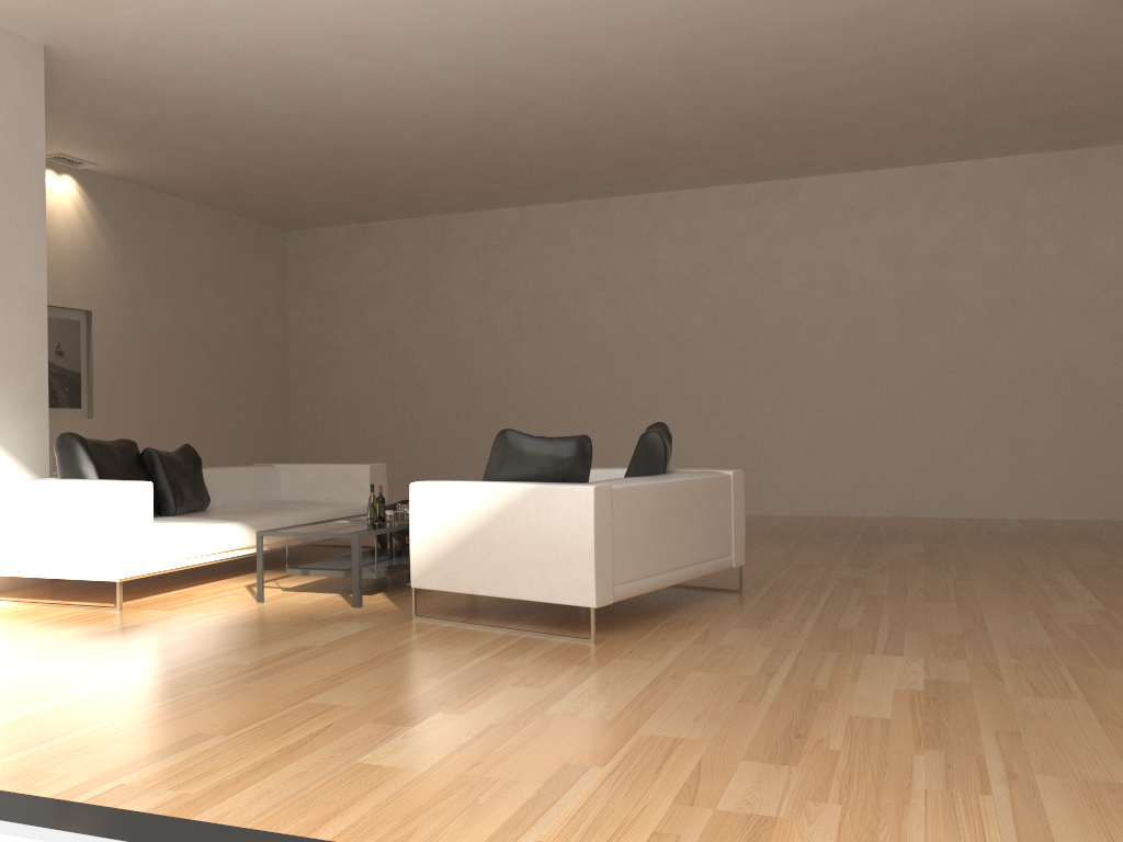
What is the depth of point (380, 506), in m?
6.310
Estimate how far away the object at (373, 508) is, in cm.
623.2
